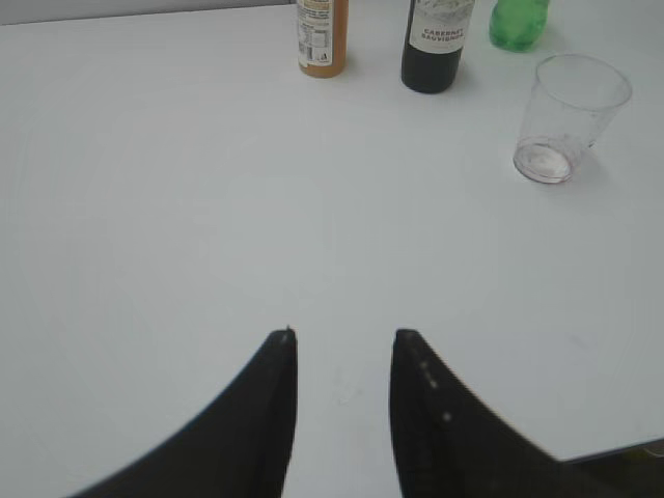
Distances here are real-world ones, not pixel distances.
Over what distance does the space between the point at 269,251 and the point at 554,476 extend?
32.8 cm

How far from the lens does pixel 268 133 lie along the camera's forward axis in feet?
1.537

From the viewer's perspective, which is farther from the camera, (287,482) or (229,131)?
(229,131)

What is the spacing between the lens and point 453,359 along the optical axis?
334 mm

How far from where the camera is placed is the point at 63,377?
0.311 metres

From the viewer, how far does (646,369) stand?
337 millimetres

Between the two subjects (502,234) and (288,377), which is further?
(502,234)

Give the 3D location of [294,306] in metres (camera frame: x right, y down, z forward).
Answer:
(-0.029, 0.050, 0.354)

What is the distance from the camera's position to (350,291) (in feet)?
1.198

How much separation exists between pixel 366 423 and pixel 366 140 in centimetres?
26.1

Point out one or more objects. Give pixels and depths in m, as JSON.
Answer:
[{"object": "cup", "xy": [569, 117], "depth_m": 0.387}, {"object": "red wine", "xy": [437, 45], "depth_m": 0.474}]

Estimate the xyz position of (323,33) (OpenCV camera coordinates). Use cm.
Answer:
(-1.2, -19.3, 49.2)

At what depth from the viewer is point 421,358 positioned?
0.330ft

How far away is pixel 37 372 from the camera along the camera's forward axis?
31.2 cm

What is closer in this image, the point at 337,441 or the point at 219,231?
the point at 337,441

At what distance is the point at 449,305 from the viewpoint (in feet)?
1.185

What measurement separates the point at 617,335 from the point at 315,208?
23.7 cm

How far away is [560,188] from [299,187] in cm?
22.7
